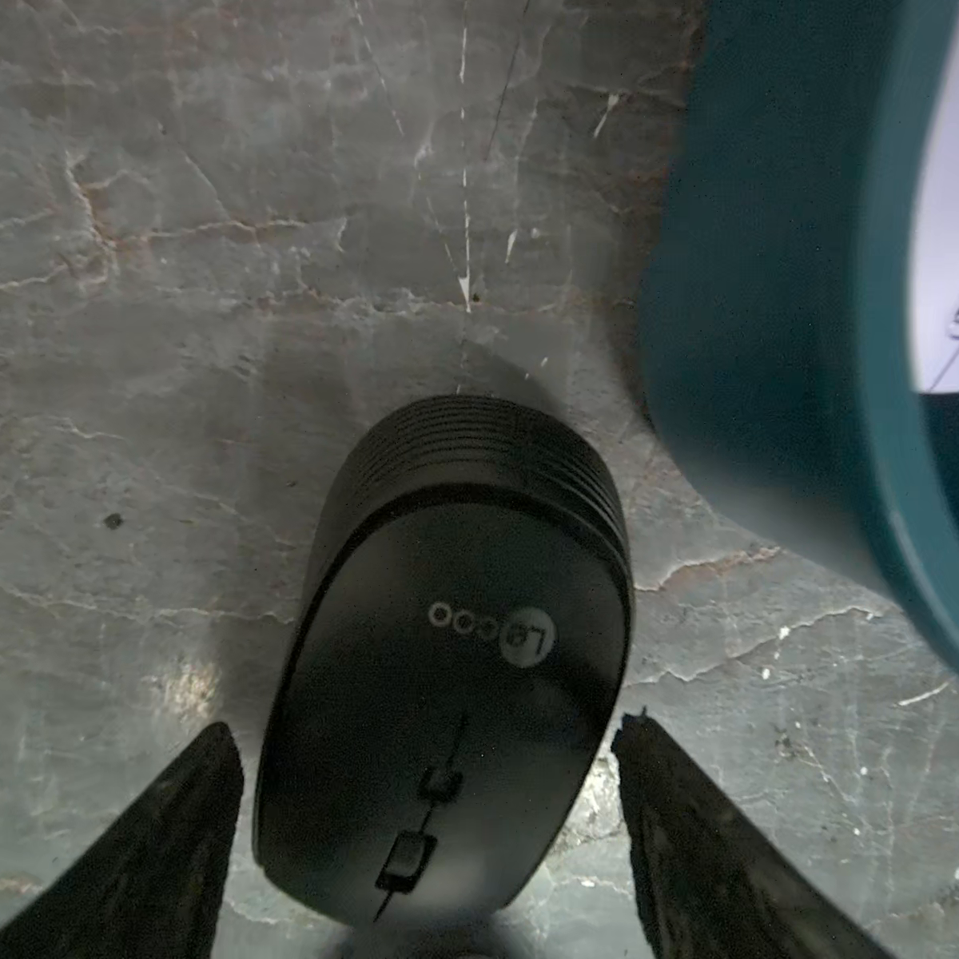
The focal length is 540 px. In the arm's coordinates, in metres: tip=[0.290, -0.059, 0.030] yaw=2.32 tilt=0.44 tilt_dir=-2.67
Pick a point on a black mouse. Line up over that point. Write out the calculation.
Black mouse: pixel (454, 663)
Spot straight below the gripper: (431, 762)
Offset right in the image ≈ 0.002 m
Offset up in the image ≈ 0.021 m
Image right, in the arm's axes = (cos(yaw), sin(yaw)) = (cos(2.32), sin(2.32)) = (-0.681, 0.732)
Image up, in the arm's axes = (-sin(yaw), cos(yaw)) = (-0.732, -0.681)
Move = offset right · image right + offset up · image up = 0.002 · (-0.681, 0.732) + 0.021 · (-0.732, -0.681) = (-0.017, -0.013) m
Target = tip + move = (0.290, -0.059) + (-0.017, -0.013) = (0.273, -0.072) m
Length of the move = √((-0.017)² + (-0.013)²) = 0.021 m
Lined up before moving (within 0.02 m)? 0.021 ≥ 0.02, so no
